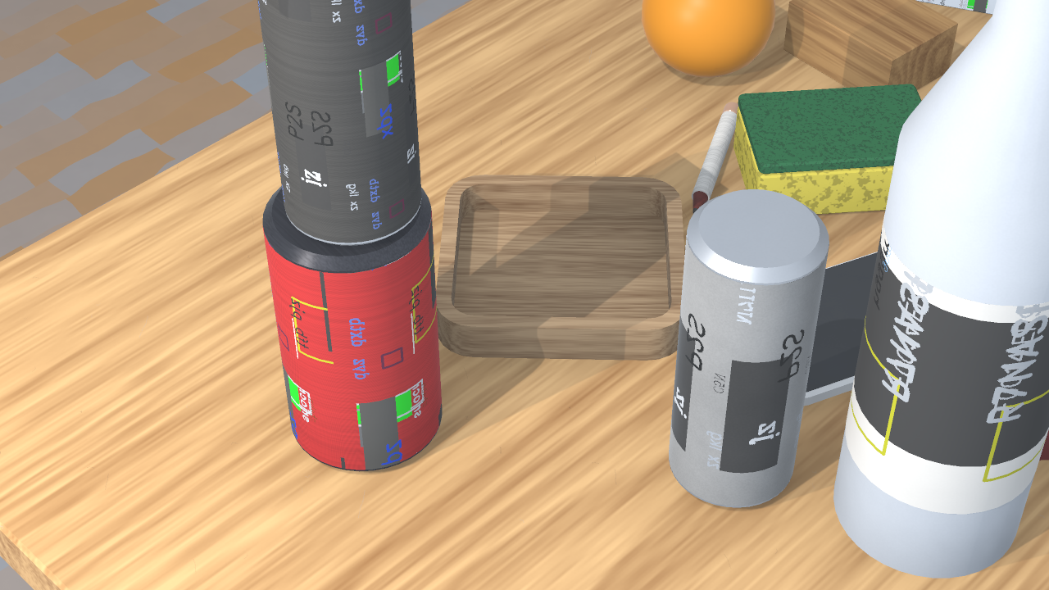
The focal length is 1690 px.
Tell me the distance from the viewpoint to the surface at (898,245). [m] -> 0.593 meters
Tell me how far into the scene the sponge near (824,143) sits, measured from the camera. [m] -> 0.830 meters
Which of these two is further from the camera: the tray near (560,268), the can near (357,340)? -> The tray
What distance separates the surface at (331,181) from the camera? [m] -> 0.617 meters
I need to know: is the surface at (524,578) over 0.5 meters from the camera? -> Yes
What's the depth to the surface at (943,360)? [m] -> 0.601 meters
